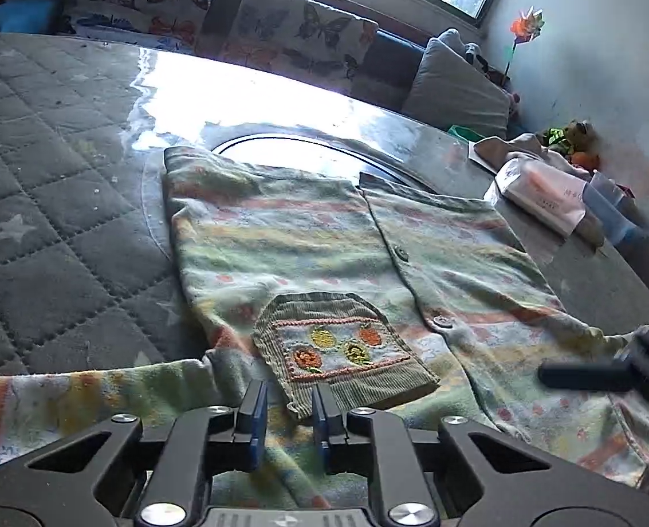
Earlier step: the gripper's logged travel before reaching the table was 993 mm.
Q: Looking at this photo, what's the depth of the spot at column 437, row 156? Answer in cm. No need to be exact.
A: The z-distance from the camera to the spot at column 437, row 156 is 57 centimetres.
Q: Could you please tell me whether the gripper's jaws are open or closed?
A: The gripper's jaws are open, with a gap between the two fingers.
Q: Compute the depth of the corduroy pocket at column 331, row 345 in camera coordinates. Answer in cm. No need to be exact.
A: The estimated depth of the corduroy pocket at column 331, row 345 from the camera is 21 centimetres.
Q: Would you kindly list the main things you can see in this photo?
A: I can see a multicoloured striped garment with a patch pocket, a grey quilted cloth, a shiny table, a plastic-wrapped packet, cushions, an artificial-looking flower, stuffed toys and a black gripper.
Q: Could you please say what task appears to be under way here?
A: Handling a garment, possibly to fold it
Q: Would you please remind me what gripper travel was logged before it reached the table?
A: 993 mm
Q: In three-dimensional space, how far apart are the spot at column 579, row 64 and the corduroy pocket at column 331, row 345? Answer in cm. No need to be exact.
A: distance from the spot at column 579, row 64 to the corduroy pocket at column 331, row 345 is roughly 250 centimetres
